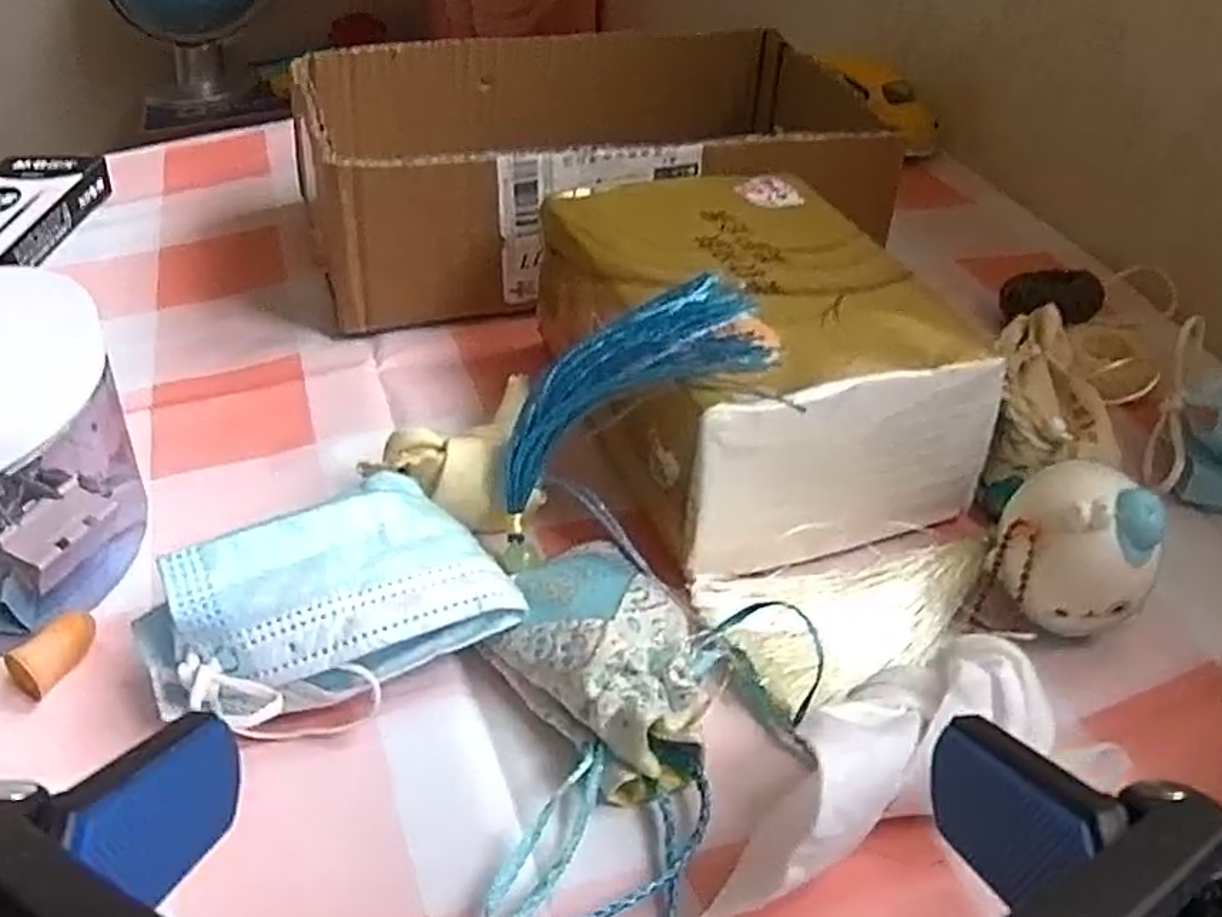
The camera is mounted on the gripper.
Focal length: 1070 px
**If the robot picked up the cardboard box at (864, 437) and carried it over to the blue face mask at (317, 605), would it move up or down in the image?**
down

**Assuming the cardboard box at (864, 437) stays put, should the white tissue be carried down or up in the picture to reach it?**
up

**Compared to the cardboard box at (864, 437), is the blue face mask more to the left or to the right in this photo?**
left

**The white tissue is the destination. Which way should the blue face mask be pushed: left or right?**
right

**Is the width of the blue face mask under 2 cm?**
no

